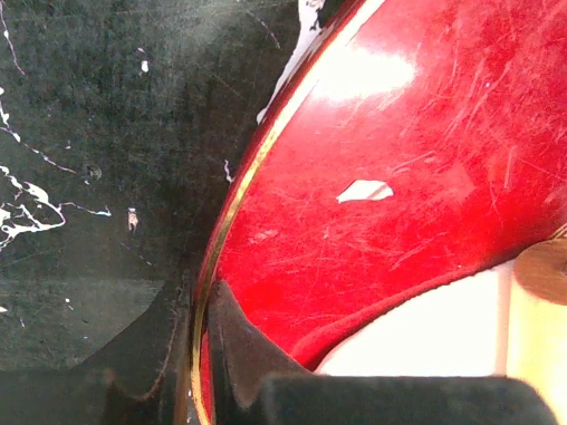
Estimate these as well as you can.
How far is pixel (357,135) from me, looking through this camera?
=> It's roughly 12.9 centimeters from the lens.
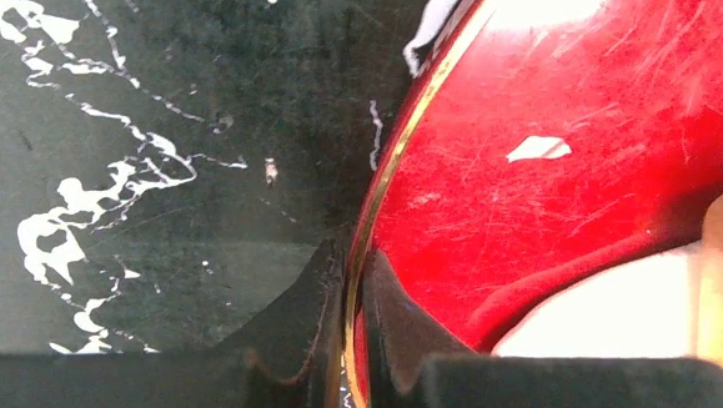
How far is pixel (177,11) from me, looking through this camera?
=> It's roughly 10.9 centimeters from the lens.
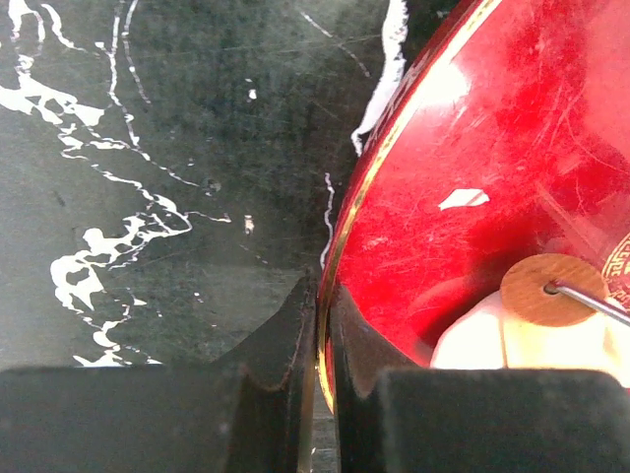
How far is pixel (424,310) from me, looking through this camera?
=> It's roughly 16.5 centimeters from the lens.
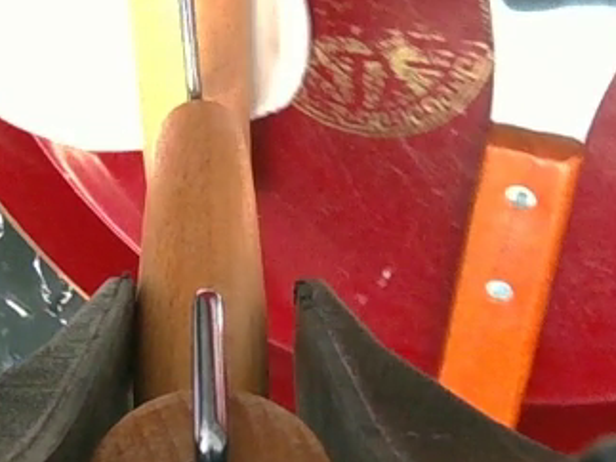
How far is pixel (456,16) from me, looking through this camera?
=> It's roughly 20.7 centimeters from the lens.
